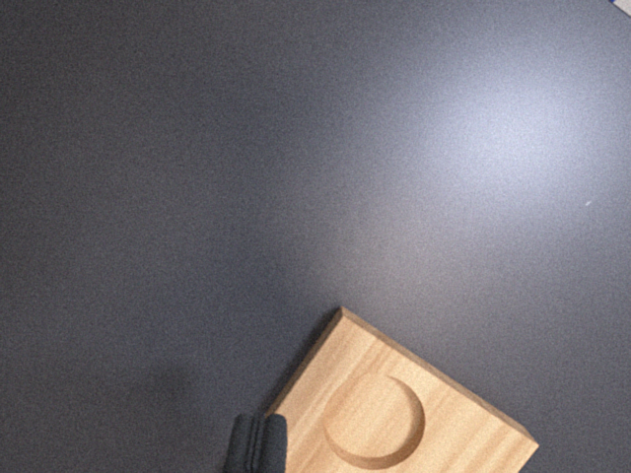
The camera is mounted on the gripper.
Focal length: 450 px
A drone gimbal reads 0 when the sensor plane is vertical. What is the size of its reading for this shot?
Around 83°.
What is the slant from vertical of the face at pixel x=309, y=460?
Around 90°.
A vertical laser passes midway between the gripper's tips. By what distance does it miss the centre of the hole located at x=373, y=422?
Around 4.9 cm.
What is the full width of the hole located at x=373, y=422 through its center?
Around 4.2 cm.
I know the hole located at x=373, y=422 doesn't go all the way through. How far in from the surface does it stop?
Around 0.9 cm.
